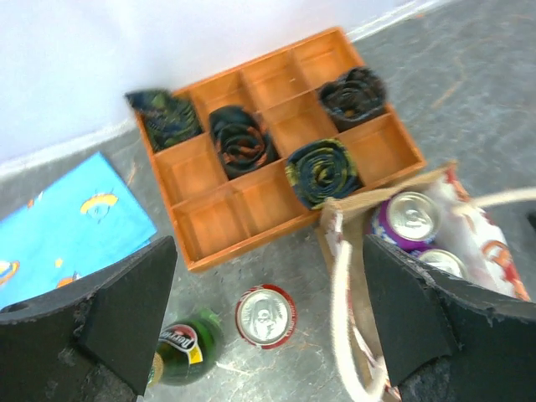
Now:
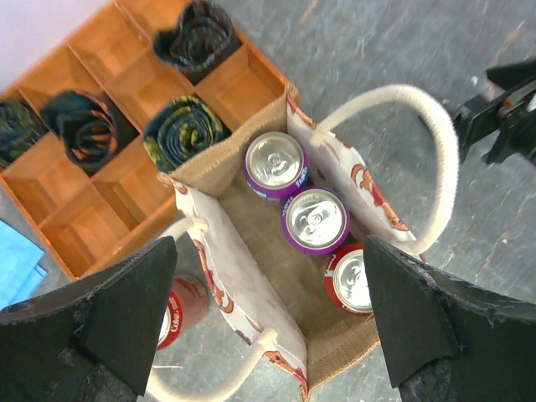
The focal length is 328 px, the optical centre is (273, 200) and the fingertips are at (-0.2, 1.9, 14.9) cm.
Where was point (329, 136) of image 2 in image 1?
[476, 210]
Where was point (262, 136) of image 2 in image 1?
[407, 193]
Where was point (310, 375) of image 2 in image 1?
out of view
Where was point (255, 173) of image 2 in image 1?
[392, 221]
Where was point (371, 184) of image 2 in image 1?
[506, 261]
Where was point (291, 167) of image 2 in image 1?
[425, 225]
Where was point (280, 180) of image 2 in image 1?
[411, 233]
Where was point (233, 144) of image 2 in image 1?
[389, 192]
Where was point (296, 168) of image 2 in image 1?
[429, 228]
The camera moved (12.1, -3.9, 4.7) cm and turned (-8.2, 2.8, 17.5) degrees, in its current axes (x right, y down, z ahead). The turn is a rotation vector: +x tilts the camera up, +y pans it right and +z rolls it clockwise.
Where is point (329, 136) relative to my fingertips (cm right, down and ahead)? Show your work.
In image 1: (476, 210)
Lens distortion: small
With the camera's turn undone = (476, 210) rotated by (8.2, -2.8, -17.5) degrees = (445, 105)
Parallax in x = 445 - 329 = 116 px
Pixels from centre = 445 - 273 = 172 px
Depth = (focal length · move right - pixels from centre · move ahead) / parallax = (328 · 12.1 - 172 · 4.7) / 116 = (3968.8 - 808.4) / 116 = 3160.4 / 116 = 27.2 cm
Right of the camera = (x - centre x) · depth / focal length = (329 - 273) · 27.2 / 328 = 4.6 cm
Down from the camera = (y - centre y) · depth / focal length = (136 - 200) · 27.2 / 328 = -5.3 cm
From the fingertips = (right, down, depth) - fingertips = (4.6, -5.3, 27.2) - (-0.2, 1.9, 14.9) = (4.8, -7.2, 12.3) cm
Would the fingertips close on that exact spot? no
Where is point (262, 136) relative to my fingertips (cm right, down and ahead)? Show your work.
In image 1: (407, 193)
Lens distortion: small
With the camera's turn undone = (407, 193) rotated by (8.2, -2.8, -17.5) degrees = (376, 109)
Parallax in x = 376 - 262 = 114 px
Pixels from centre = 376 - 273 = 103 px
Depth = (focal length · move right - pixels from centre · move ahead) / parallax = (328 · 12.1 - 103 · 4.7) / 114 = (3968.8 - 484.1) / 114 = 3484.7 / 114 = 30.6 cm
Right of the camera = (x - centre x) · depth / focal length = (262 - 273) · 30.6 / 328 = -1.0 cm
Down from the camera = (y - centre y) · depth / focal length = (136 - 200) · 30.6 / 328 = -6.0 cm
From the fingertips = (right, down, depth) - fingertips = (-1.0, -6.0, 30.6) - (-0.2, 1.9, 14.9) = (-0.8, -7.9, 15.7) cm
Would the fingertips close on that exact spot? no
